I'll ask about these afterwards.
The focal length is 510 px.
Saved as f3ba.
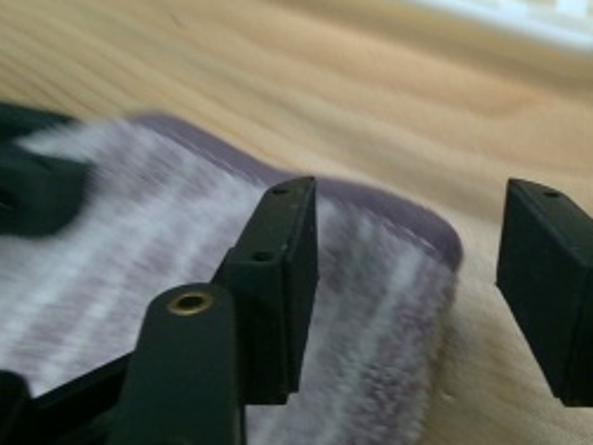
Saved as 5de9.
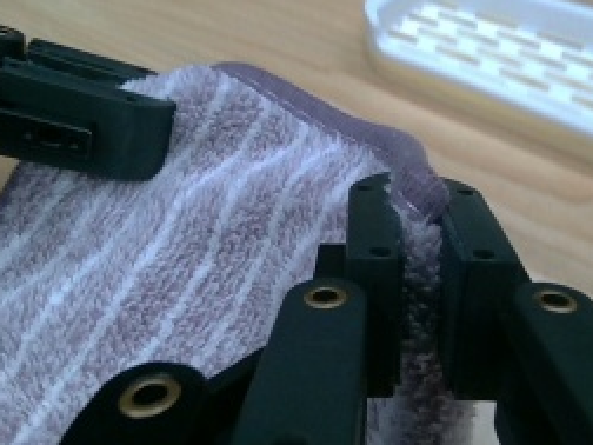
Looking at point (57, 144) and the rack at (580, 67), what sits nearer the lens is point (57, 144).
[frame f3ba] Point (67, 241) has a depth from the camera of 0.15 meters.
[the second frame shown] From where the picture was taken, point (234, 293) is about 0.11 meters away.
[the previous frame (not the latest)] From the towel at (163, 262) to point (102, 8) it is 0.13 meters.
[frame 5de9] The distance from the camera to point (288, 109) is 0.13 meters.
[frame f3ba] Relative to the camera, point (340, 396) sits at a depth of 0.10 meters.
